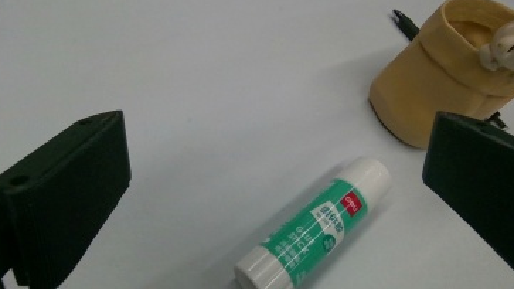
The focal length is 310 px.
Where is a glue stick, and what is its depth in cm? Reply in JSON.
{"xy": [275, 265], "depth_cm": 13.2}
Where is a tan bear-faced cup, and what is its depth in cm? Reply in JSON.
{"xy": [449, 77], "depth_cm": 17.5}
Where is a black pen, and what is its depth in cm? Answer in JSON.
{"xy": [405, 23], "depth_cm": 29.8}
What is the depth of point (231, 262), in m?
0.15
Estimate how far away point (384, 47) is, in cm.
28.1
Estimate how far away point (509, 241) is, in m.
0.07
